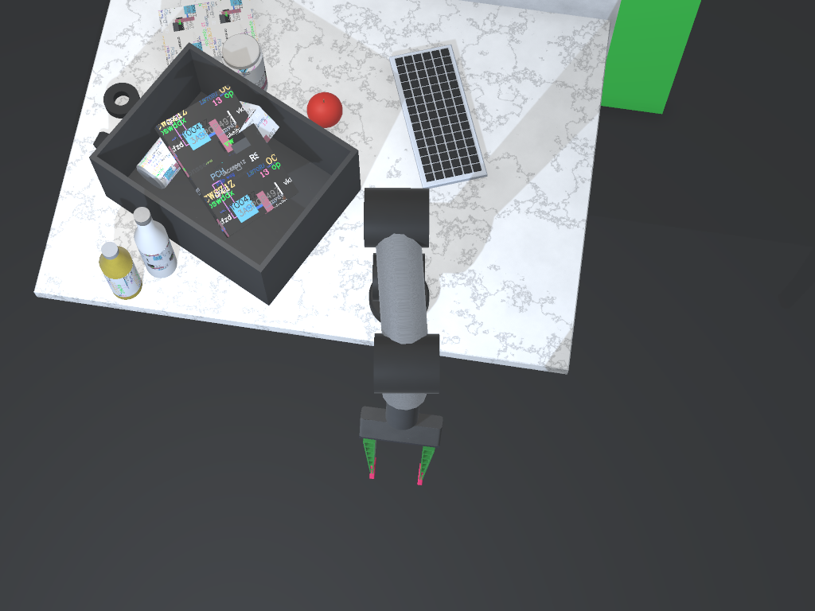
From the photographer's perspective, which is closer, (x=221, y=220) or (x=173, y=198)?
(x=221, y=220)

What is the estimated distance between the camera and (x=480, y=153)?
290.9 centimetres

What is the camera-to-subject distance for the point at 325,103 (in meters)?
2.89

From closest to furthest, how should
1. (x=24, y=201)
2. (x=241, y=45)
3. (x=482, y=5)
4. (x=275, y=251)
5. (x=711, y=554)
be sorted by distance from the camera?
(x=275, y=251), (x=241, y=45), (x=482, y=5), (x=711, y=554), (x=24, y=201)

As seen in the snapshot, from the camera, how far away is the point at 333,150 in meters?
2.79

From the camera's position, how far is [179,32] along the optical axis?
299.4cm

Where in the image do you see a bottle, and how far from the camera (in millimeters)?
[154,244], 2691 millimeters

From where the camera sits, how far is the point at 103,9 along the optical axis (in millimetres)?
4070

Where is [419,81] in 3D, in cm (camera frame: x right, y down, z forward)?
(2.5, -45.1, 296.6)

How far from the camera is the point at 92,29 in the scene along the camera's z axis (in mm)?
4047

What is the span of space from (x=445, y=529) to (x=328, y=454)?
34.1 centimetres

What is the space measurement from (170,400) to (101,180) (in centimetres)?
98.2

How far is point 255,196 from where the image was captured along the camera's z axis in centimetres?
271.7

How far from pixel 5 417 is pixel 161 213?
1.15 m

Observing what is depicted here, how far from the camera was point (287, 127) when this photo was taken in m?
2.84

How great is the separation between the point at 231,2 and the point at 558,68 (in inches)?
26.87

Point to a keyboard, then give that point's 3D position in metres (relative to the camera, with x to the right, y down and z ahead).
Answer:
(438, 117), at (0.061, -0.375, 2.937)

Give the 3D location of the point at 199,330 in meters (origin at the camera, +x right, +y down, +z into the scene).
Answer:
(-0.528, 0.064, 3.736)

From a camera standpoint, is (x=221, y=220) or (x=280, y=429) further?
(x=280, y=429)
